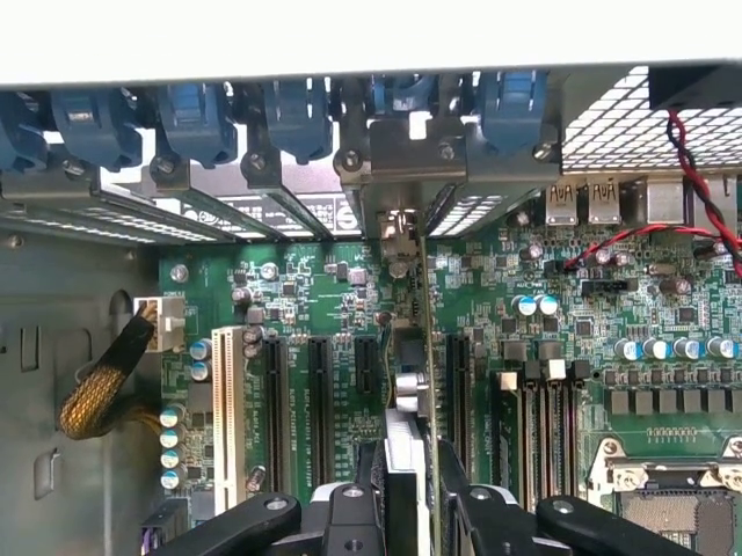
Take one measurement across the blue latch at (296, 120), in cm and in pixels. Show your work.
Physical size: about 1.1 cm
Edge pixels: (268, 125), (325, 116)
Apparent size = sqrt((325 - 268)^2 + (125 - 116)^2) = 58 px
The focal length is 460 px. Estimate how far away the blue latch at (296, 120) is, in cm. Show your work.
Depth = focal length * physical size / apparent size = 460 * 1.1 / 58 = 8.7 cm
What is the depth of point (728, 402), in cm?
19.6
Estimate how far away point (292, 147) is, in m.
0.089
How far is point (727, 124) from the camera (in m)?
0.125
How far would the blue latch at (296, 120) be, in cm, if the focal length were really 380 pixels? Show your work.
Depth = focal length * physical size / apparent size = 380 * 1.1 / 58 = 7.2 cm
